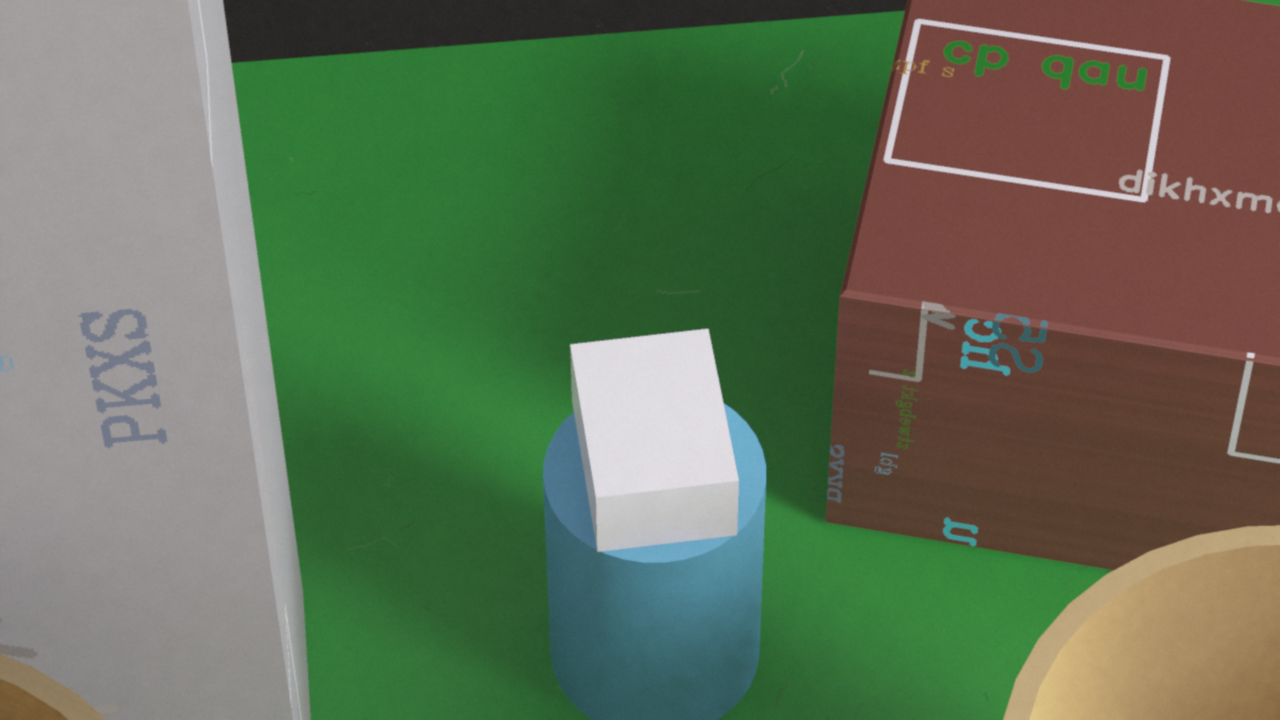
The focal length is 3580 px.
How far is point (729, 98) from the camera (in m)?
0.602
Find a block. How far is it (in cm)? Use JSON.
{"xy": [654, 440], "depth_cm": 48.6}
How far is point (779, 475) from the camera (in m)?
0.552
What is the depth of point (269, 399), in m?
0.475
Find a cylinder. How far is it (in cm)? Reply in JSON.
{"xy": [653, 600], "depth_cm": 49.5}
